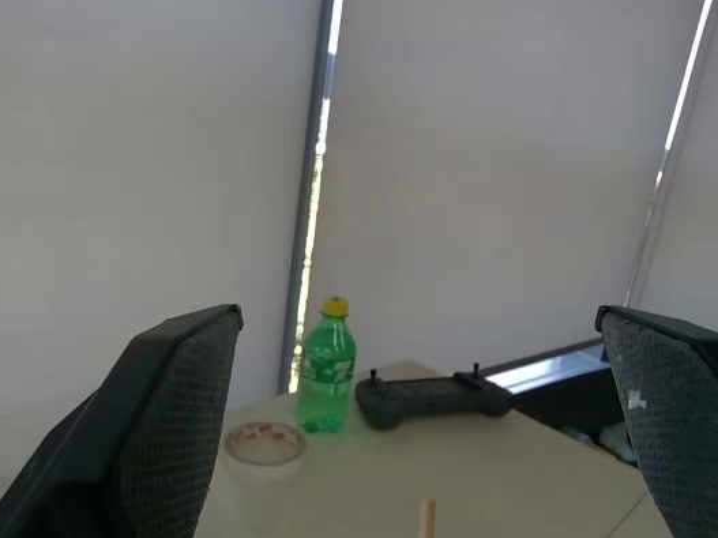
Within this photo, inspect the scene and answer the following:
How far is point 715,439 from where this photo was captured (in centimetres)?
6.7

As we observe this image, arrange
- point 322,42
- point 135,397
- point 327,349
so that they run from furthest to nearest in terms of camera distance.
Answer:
point 322,42 → point 327,349 → point 135,397

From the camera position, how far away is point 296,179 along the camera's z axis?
2.990ft

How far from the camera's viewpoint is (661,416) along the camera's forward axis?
0.079 m

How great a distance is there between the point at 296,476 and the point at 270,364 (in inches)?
17.73

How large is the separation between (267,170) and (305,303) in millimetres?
269

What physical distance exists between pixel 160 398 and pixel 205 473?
0.95 inches

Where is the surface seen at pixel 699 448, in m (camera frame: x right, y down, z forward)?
(0.046, 0.024, 0.070)

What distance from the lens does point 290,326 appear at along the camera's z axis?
39.16 inches

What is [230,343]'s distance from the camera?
3.94 inches

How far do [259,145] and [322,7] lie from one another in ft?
0.781

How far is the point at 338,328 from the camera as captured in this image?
64.3 centimetres

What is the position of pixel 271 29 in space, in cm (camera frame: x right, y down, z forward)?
(-12.8, -35.3, 80.4)

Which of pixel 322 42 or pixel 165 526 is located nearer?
pixel 165 526

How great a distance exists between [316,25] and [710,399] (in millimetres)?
884

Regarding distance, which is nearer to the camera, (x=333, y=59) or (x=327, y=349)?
(x=327, y=349)

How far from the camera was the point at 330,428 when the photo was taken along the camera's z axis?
2.135 feet

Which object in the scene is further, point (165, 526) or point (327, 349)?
point (327, 349)

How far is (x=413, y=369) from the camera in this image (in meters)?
0.838

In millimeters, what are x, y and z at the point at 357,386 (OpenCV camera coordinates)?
(-2, 159, 728)

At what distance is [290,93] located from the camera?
0.855 m

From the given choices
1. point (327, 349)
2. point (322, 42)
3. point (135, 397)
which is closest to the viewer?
point (135, 397)
